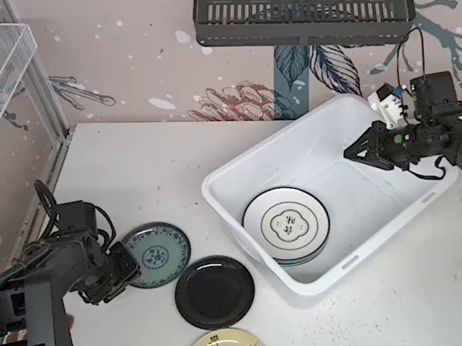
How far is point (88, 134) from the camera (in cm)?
124.2
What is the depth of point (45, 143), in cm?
124.7
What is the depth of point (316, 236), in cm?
99.7
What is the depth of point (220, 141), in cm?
123.5
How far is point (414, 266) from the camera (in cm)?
99.2
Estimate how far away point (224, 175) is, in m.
0.960
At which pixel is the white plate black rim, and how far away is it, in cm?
(292, 224), 102.3 cm
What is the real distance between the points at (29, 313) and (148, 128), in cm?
78.6
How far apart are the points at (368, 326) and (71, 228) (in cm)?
54.6
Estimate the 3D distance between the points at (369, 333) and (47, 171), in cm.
84.9
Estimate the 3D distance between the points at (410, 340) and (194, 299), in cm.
40.3
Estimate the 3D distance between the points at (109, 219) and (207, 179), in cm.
19.8
